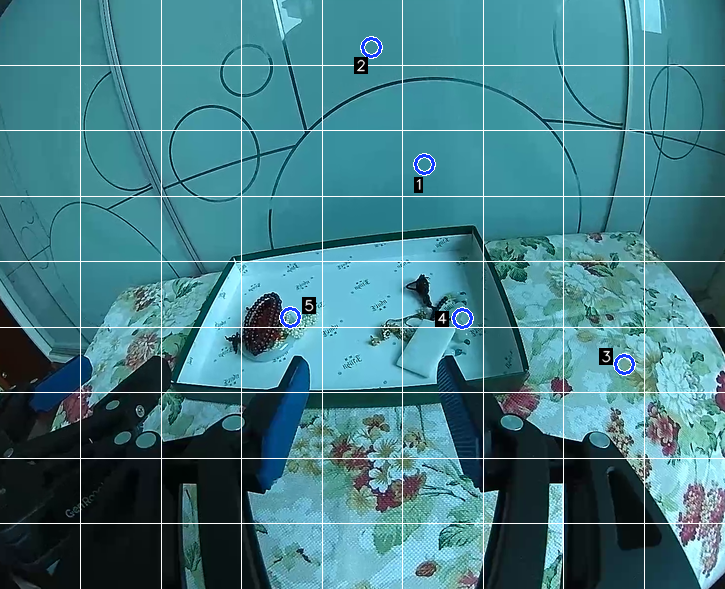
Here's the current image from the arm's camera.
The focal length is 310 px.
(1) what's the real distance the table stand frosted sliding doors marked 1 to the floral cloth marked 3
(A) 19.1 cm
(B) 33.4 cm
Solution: B
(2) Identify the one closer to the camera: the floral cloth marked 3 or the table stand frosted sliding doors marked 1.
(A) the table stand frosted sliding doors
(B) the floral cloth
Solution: B
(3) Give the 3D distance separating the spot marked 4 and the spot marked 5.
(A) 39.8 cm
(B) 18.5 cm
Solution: B
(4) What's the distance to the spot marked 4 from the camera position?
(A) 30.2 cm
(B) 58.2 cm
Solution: A
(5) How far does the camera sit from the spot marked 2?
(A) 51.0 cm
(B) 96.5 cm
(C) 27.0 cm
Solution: C
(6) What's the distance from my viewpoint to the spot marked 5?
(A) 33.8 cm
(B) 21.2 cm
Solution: A
